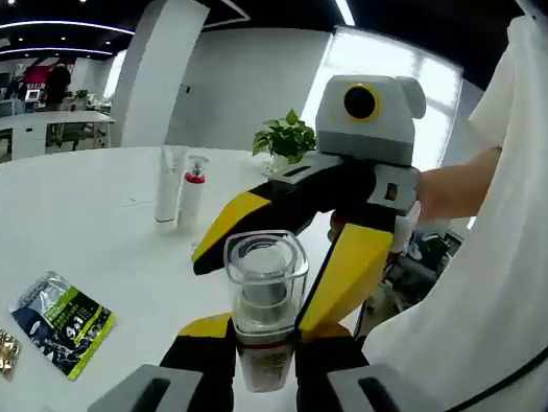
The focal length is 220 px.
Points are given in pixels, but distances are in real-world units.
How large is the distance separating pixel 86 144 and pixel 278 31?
320.6cm

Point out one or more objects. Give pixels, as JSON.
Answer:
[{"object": "clear-capped bottle", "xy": [263, 304]}]

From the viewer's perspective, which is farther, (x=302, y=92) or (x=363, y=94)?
(x=302, y=92)

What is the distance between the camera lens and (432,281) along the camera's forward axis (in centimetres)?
127.6

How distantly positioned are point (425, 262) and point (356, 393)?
181.6 cm

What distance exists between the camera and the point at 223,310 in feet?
1.00

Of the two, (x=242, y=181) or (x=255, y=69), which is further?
(x=255, y=69)

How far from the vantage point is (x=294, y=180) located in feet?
0.42

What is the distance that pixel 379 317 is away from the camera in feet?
4.54

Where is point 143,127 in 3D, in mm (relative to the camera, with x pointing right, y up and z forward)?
(-1623, 1013, 2297)

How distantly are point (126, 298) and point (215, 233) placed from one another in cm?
26.6

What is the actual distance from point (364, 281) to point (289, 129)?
1192 mm

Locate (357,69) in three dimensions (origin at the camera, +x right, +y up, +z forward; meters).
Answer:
(1.018, 1.636, 2.146)

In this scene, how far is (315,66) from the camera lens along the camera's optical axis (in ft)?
7.65

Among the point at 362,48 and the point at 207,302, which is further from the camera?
the point at 362,48

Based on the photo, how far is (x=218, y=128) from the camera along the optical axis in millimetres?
3038

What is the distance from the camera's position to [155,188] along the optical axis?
602 mm

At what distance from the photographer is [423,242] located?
141.5 cm
